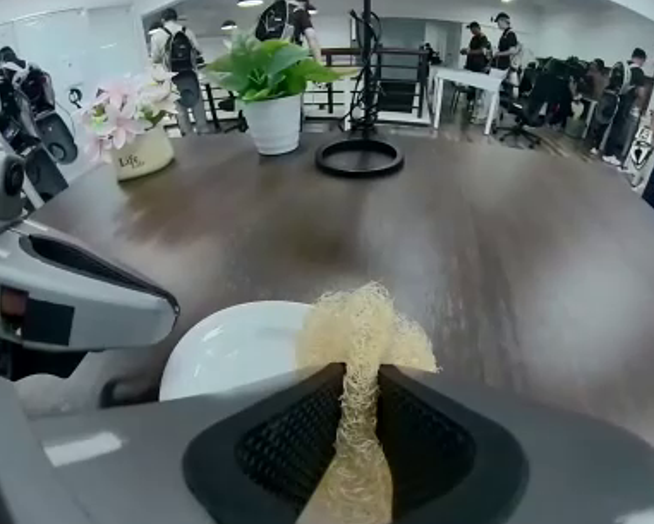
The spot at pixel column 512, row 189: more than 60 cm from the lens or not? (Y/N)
N

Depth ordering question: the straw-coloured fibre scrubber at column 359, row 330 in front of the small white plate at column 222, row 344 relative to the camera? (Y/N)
Y

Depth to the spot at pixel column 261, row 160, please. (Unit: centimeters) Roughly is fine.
41 cm

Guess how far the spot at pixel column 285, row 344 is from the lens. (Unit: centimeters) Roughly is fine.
16 cm

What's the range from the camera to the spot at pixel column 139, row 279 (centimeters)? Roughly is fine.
13 cm

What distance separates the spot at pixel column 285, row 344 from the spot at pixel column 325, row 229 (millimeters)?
130 mm

